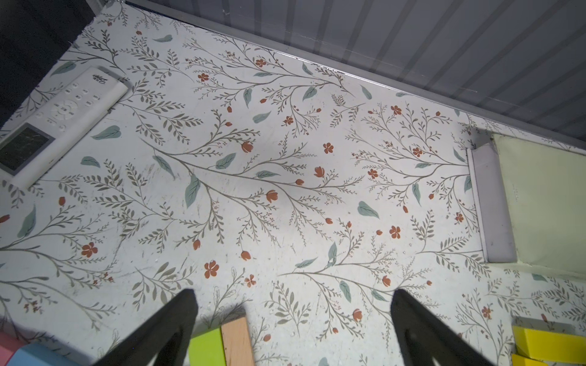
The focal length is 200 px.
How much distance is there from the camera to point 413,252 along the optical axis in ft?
0.89

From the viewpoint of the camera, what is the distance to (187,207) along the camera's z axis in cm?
24.7

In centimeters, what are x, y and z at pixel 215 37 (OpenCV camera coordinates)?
(-12.8, -22.4, 33.9)

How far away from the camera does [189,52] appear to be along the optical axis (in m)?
0.32

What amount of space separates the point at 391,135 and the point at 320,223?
182 millimetres

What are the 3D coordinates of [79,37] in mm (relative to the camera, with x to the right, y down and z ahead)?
(-311, -199, 299)

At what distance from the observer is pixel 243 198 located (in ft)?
0.85

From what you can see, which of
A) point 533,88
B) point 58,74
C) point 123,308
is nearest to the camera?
point 123,308

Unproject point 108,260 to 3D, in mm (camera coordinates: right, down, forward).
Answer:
(-195, 77, 217)

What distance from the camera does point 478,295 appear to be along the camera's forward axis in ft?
0.87

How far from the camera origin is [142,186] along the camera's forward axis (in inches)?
9.70

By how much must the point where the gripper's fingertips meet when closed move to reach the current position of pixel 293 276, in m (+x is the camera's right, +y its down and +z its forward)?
(0.000, 0.052, 0.144)

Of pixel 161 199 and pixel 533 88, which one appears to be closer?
pixel 161 199

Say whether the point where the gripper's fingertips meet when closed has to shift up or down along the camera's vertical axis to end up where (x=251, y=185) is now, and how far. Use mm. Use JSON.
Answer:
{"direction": "up", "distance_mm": 46}

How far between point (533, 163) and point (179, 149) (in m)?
0.50

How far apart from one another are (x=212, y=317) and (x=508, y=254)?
35.9cm

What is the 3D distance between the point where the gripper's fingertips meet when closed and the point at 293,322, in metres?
0.16

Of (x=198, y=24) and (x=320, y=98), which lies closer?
(x=320, y=98)

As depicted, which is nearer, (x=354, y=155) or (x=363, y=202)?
(x=363, y=202)

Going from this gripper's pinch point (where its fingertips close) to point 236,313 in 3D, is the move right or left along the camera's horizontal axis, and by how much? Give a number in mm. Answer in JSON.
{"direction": "left", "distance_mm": 60}

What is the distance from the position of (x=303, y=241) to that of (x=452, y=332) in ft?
0.63

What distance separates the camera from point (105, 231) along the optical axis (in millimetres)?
225

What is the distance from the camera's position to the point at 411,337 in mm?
80

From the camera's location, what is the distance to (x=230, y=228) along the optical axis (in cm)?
24.6

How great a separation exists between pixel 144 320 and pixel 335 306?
0.20 metres

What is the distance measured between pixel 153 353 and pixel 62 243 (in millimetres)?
247

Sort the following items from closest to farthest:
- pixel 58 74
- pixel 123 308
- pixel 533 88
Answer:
1. pixel 123 308
2. pixel 58 74
3. pixel 533 88
